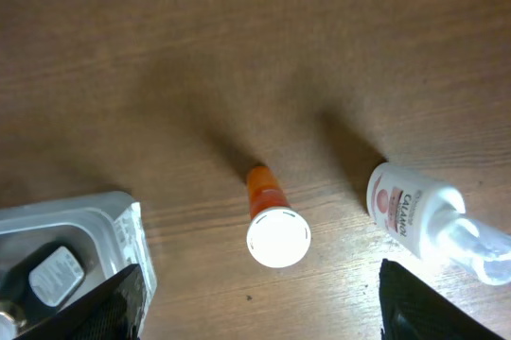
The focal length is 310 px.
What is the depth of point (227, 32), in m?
0.270
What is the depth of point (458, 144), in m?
0.298
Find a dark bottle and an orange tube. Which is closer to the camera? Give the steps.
Dark bottle: pixel (39, 283), depth ≈ 24.4 cm
Orange tube: pixel (266, 195), depth ≈ 19.9 cm
Compare the depths: 19.9 < 24.4
Closer: orange tube
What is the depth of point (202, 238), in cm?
30.9
